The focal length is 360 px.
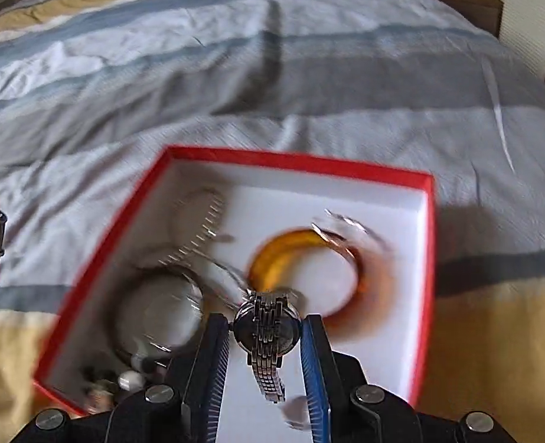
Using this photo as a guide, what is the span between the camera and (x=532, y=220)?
226mm

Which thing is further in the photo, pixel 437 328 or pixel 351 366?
pixel 437 328

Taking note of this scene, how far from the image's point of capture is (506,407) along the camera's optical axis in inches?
5.97

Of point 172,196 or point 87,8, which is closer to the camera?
point 172,196

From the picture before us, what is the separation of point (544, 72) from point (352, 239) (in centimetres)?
137.9

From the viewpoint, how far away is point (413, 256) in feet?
0.752

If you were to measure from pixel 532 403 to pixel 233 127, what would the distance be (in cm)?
32.1

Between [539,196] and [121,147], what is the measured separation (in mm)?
385

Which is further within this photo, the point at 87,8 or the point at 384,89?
the point at 87,8

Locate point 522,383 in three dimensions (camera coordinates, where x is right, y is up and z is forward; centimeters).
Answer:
(14.5, -9.1, 15.8)

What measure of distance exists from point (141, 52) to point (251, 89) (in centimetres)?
31.3

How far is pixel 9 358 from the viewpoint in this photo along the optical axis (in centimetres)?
20.4

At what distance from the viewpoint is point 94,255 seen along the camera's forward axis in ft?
0.716

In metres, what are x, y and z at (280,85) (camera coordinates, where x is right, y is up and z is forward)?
(0.009, 0.156, 0.398)

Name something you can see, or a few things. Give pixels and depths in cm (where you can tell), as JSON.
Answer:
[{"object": "steel wristwatch", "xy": [266, 331], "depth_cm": 11.6}, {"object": "striped bedspread", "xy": [198, 77], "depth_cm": 43.6}, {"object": "red-rimmed box", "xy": [425, 243]}]

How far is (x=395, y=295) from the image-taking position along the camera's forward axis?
214 mm

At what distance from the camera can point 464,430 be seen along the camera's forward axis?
0.062 m

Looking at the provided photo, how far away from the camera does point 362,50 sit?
452mm
